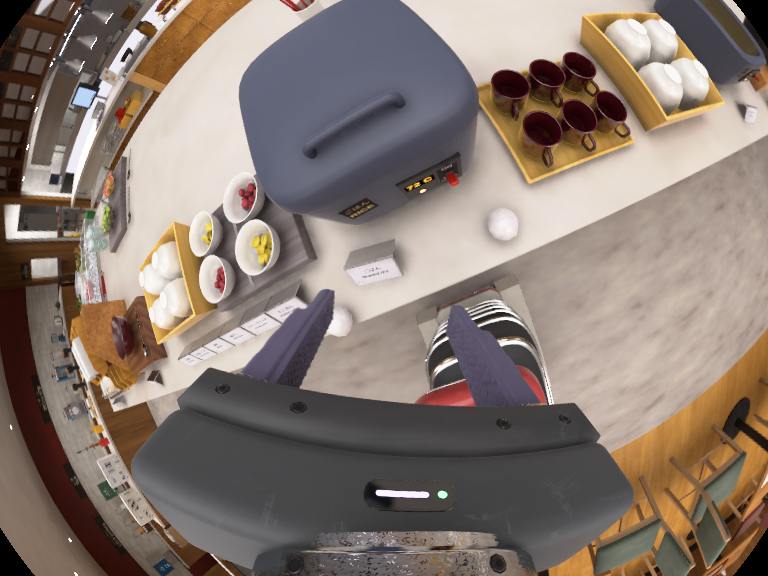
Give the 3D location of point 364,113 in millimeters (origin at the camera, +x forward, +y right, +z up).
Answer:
(251, -21, 187)

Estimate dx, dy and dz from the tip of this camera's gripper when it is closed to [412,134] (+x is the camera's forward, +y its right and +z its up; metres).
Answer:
(0.064, 0.026, 0.190)

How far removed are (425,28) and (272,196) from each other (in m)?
0.32

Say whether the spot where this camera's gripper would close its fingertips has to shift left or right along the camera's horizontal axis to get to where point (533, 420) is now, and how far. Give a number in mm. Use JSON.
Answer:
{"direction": "right", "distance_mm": 40}

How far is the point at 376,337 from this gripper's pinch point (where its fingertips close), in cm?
130.0

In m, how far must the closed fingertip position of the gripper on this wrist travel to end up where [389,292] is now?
0.34

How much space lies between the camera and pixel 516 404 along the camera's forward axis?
0.304ft

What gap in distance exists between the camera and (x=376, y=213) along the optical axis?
1.586ft

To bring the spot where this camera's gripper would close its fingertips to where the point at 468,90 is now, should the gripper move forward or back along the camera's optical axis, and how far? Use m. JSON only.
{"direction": "forward", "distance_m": 0.039}

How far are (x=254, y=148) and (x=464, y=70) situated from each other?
0.998ft

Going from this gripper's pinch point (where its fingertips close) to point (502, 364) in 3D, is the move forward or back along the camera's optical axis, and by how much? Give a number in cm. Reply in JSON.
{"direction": "back", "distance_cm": 8.6}

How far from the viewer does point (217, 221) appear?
597mm

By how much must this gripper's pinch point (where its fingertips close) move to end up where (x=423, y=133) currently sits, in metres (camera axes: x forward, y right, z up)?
(0.063, 0.038, 0.192)

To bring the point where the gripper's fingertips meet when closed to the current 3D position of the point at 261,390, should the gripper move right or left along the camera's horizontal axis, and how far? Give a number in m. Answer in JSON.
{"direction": "left", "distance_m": 0.042}

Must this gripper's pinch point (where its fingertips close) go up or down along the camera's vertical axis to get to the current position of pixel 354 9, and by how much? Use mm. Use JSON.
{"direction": "up", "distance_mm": 443}

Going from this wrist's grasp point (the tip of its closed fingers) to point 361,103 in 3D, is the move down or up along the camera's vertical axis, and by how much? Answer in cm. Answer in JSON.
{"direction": "up", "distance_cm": 23.6}

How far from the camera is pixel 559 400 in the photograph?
119.3 centimetres

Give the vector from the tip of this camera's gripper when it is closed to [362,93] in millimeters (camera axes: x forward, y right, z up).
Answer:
(61, -32, 251)

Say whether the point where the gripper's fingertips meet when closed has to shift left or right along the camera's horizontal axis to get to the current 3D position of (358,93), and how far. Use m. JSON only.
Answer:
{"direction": "left", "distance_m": 0.037}

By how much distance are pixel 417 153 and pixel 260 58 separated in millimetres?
348
